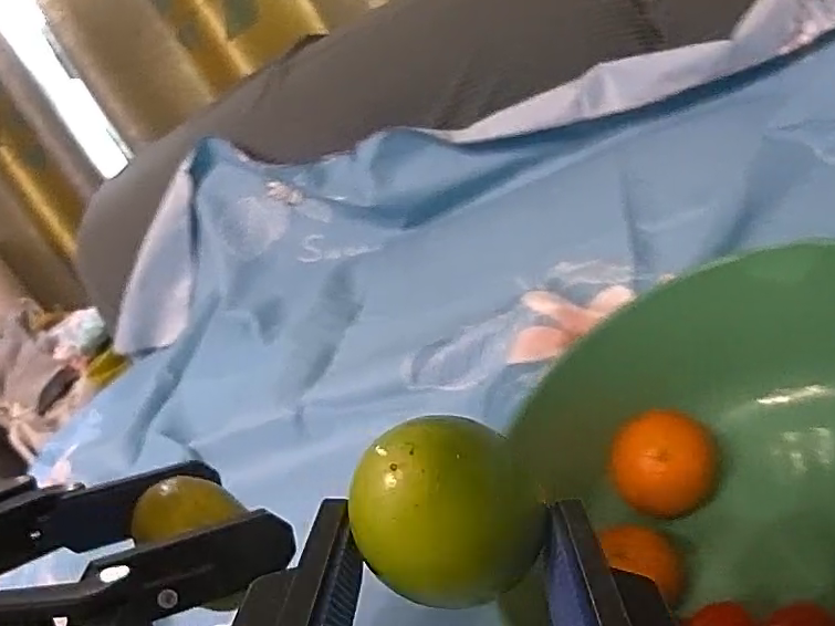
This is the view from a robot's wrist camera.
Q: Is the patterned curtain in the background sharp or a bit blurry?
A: A bit blurry
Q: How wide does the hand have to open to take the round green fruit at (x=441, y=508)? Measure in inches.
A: 1.2 inches.
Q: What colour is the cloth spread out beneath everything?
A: Blue
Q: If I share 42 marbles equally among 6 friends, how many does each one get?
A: Seven marbles
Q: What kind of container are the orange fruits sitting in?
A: Bowl
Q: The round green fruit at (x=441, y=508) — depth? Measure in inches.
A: 4.1 inches.
